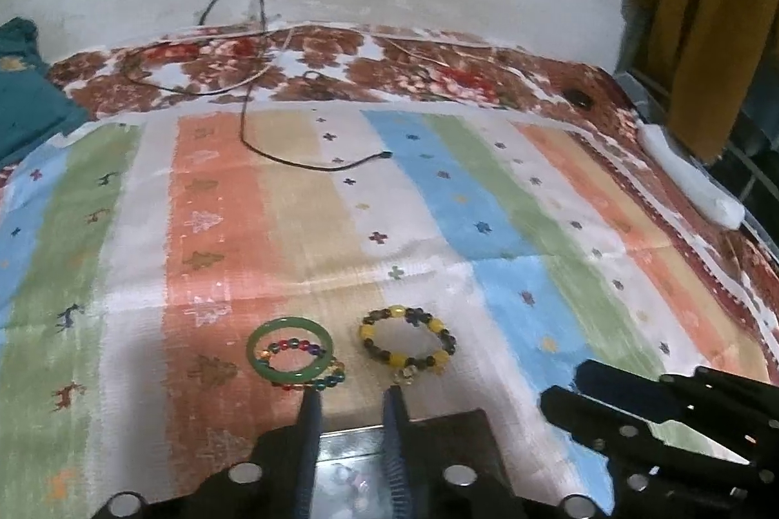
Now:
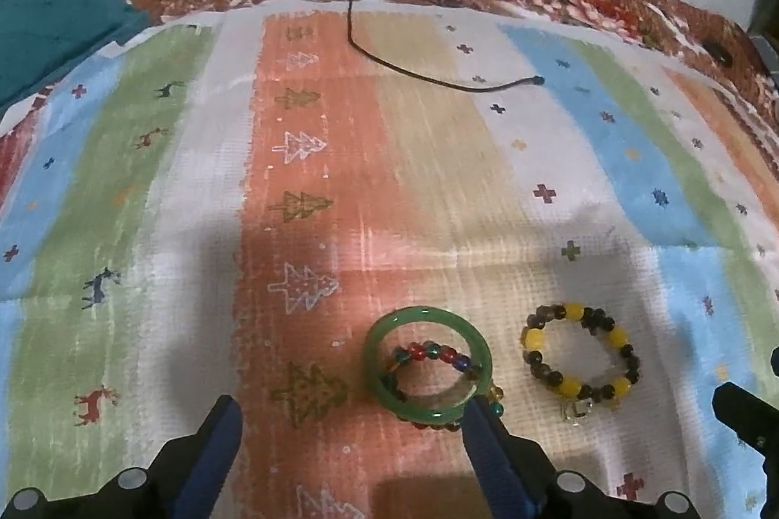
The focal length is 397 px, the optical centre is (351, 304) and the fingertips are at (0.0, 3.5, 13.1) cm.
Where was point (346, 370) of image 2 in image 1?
[236, 358]
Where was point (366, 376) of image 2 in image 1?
[250, 361]
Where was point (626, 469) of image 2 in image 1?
[449, 410]
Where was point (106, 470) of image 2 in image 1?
[75, 439]
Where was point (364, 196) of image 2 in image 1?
[246, 251]
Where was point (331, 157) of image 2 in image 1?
[225, 227]
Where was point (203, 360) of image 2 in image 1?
[143, 358]
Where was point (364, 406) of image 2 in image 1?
[249, 378]
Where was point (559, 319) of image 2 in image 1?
[386, 317]
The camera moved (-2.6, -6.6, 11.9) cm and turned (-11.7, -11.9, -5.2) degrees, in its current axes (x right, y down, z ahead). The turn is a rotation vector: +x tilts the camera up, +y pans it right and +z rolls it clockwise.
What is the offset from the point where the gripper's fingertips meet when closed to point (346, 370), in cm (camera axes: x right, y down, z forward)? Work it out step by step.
Same point in image 1: (236, 358)
Lens distortion: small
With the camera's turn undone = (236, 358) rotated by (11.7, 11.9, 5.2) degrees = (321, 269)
Shift in y = 269 - 370 = -101 px
Pixels from centre = 269 - 304 = -35 px
Depth = (focal length * move down - pixels from centre * move ahead) / shift = (397 * (-6.6) - (-35) * 11.9) / (-101) = (-2620.2 - (-416.5)) / (-101) = -2203.7 / (-101) = 21.8 cm
Right of the camera = (x - centre x) * depth / focal length = (346 - 351) * 21.8 / 397 = -0.3 cm
Down from the camera = (y - centre y) * depth / focal length = (370 - 304) * 21.8 / 397 = 3.6 cm
From the fingertips = (right, down, depth) - fingertips = (-0.3, 3.6, 21.8) - (0.0, 3.5, 13.1) = (-0.3, 0.1, 8.7) cm
Between the fingers? no
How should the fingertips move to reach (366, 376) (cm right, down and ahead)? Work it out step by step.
Same point in image 1: (250, 361)
Lens distortion: small
With the camera's turn undone = (250, 361) rotated by (11.7, 11.9, 5.2) degrees = (334, 273)
Shift in y = 273 - 376 = -103 px
Pixels from centre = 273 - 304 = -31 px
Depth = (focal length * move down - pixels from centre * move ahead) / shift = (397 * (-6.6) - (-31) * 11.9) / (-103) = (-2620.2 - (-368.9)) / (-103) = -2251.3 / (-103) = 21.9 cm
Right of the camera = (x - centre x) * depth / focal length = (366 - 351) * 21.9 / 397 = 0.8 cm
Down from the camera = (y - centre y) * depth / focal length = (376 - 304) * 21.9 / 397 = 4.0 cm
From the fingertips = (right, down, depth) - fingertips = (0.8, 4.0, 21.9) - (0.0, 3.5, 13.1) = (0.8, 0.5, 8.8) cm
Between the fingers? no
